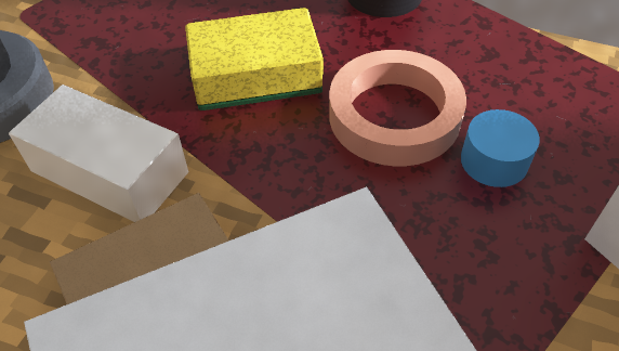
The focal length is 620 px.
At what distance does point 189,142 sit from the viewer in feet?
1.637

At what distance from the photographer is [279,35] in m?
0.520

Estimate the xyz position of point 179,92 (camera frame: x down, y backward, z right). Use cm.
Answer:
(-7.1, -53.5, -11.3)

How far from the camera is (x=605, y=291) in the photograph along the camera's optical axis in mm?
411

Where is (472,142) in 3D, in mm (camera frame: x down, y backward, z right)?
(-24, -455, 119)

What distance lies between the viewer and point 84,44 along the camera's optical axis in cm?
57.7

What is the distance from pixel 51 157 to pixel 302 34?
0.222 meters

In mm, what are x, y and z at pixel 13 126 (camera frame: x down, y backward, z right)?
(-39, -495, -238)

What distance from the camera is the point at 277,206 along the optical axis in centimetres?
45.8

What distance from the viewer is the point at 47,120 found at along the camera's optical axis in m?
0.454

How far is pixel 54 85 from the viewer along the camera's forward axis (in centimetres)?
54.5

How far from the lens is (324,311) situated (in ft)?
1.060

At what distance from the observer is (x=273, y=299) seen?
32.8cm
